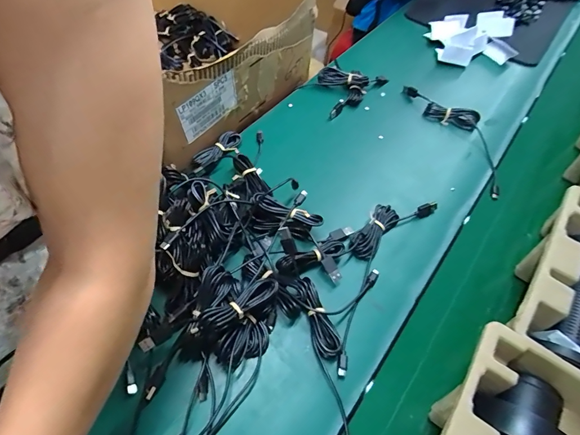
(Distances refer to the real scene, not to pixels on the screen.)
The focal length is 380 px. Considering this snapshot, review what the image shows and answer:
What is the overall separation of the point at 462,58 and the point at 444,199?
0.35 m

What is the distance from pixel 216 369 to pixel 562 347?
324 millimetres

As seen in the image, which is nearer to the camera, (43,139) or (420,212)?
(43,139)

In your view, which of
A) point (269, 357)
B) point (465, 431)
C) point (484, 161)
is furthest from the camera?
point (484, 161)

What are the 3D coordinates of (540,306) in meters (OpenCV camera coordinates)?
(0.235, 0.083, 0.361)

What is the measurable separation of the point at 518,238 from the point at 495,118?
242mm

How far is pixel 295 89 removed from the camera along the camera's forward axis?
69.4 centimetres

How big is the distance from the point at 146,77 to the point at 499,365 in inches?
13.25

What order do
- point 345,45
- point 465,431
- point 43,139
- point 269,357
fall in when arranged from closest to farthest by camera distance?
1. point 43,139
2. point 465,431
3. point 269,357
4. point 345,45

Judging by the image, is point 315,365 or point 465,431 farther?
point 315,365

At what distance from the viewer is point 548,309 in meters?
0.36

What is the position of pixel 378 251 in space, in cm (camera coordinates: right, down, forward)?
(11.3, 4.4, 48.5)

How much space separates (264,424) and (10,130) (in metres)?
0.33

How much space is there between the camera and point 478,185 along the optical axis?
582 mm

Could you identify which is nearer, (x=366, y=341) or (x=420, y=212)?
(x=366, y=341)

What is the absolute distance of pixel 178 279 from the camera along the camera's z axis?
40.5cm

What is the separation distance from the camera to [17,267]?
0.26 m

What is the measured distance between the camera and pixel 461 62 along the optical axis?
2.471 feet

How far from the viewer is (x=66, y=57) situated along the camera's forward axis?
0.484 feet

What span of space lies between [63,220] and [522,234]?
0.57 metres

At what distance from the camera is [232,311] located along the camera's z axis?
14.75 inches

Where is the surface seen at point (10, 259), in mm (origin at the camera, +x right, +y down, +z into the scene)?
(-198, 30, 259)

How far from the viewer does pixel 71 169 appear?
171mm
